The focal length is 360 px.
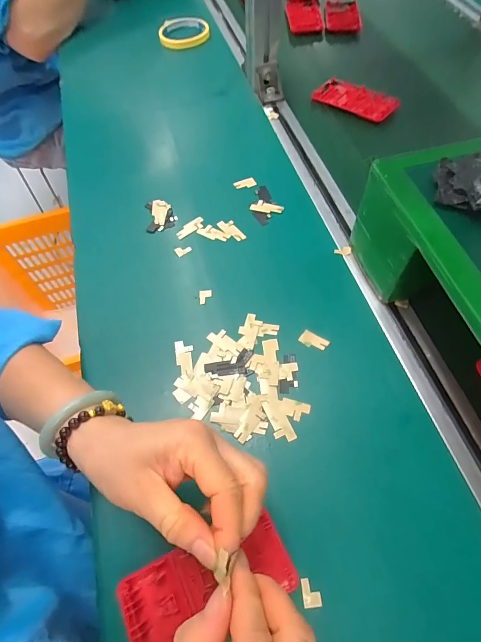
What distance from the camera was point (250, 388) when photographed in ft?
1.114

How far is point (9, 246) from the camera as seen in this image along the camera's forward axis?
0.969m

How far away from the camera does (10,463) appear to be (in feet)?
0.850

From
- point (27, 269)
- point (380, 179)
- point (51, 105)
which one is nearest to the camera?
point (380, 179)

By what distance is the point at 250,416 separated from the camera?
1.058ft

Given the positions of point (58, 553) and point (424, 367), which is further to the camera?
point (424, 367)

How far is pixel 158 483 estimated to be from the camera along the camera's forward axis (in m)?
0.194

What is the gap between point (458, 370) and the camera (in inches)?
14.27

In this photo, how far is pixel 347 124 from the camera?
1.808 ft

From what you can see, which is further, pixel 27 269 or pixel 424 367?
pixel 27 269

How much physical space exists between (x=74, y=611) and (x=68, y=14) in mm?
947

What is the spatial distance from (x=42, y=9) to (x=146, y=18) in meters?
0.195

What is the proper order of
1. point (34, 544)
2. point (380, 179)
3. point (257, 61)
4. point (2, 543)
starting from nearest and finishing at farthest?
point (2, 543), point (34, 544), point (380, 179), point (257, 61)

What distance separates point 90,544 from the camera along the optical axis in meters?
0.285

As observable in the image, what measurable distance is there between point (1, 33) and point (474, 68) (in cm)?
84.3

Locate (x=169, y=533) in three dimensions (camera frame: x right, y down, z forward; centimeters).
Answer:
(-3.7, 11.0, 18.0)

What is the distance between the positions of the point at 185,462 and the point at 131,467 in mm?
32

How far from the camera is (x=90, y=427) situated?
231 mm

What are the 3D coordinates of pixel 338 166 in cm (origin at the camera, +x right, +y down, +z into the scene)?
(15.1, -23.5, 56.3)

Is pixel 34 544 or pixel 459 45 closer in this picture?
pixel 34 544

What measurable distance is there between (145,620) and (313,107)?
0.645 meters

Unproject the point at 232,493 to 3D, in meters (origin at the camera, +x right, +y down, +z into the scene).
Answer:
(-0.004, 0.090, 0.182)

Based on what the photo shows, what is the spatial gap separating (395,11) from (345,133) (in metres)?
0.441
